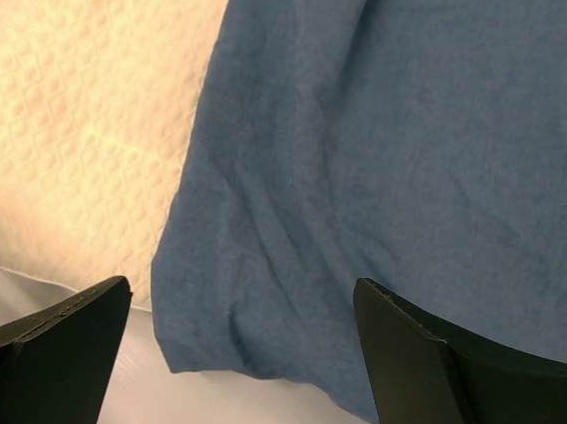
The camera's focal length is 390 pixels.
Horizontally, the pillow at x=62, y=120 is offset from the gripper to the left.
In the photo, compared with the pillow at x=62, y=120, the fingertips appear lower.
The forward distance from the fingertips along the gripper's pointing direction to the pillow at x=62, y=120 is 6 in.
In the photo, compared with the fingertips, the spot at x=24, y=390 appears lower.
